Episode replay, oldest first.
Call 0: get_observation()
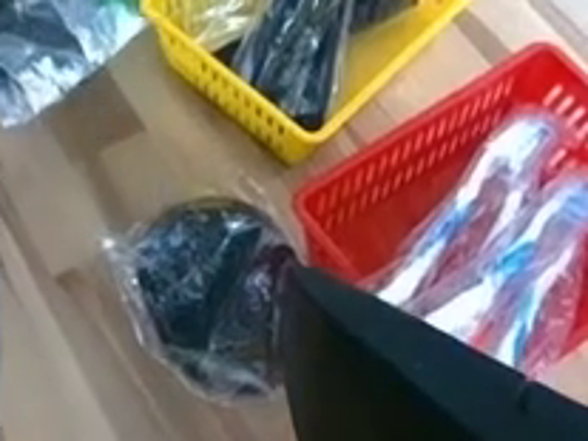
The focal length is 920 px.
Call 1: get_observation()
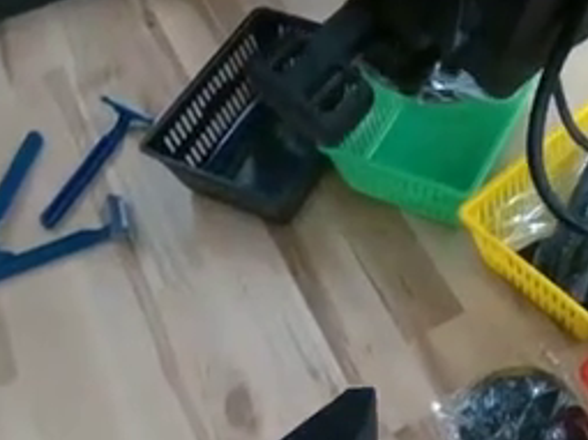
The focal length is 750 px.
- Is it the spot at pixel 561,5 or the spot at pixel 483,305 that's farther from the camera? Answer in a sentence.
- In this photo, of the spot at pixel 561,5 and the spot at pixel 483,305, the more distant one is the spot at pixel 483,305.
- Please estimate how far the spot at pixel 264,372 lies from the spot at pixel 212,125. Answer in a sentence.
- The 3D distance between the spot at pixel 264,372 and the spot at pixel 212,125 comes to 198 mm.
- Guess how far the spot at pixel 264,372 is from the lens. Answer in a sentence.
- The distance from the camera to the spot at pixel 264,372 is 473 mm.
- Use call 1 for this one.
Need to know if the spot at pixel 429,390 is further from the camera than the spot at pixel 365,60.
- Yes.
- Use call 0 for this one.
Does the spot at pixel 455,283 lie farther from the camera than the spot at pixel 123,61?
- No.
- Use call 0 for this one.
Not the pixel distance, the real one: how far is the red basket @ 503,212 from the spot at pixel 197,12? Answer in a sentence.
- A string stretched from the red basket @ 503,212 to the spot at pixel 197,12 would measure 177 mm.
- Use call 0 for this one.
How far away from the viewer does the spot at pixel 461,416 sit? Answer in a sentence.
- The picture puts the spot at pixel 461,416 at a depth of 75 mm.
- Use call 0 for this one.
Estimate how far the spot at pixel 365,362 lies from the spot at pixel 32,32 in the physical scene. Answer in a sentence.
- The actual distance between the spot at pixel 32,32 and the spot at pixel 365,362 is close to 326 mm.
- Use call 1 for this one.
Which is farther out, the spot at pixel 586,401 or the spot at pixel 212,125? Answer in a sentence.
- Between the spot at pixel 586,401 and the spot at pixel 212,125, the greater distance from the camera belongs to the spot at pixel 212,125.
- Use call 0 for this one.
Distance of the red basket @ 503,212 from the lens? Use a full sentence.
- The distance between the camera and the red basket @ 503,212 comes out to 426 mm.
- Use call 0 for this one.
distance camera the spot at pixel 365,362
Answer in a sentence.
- Looking through the camera, the spot at pixel 365,362 is about 87 mm away.
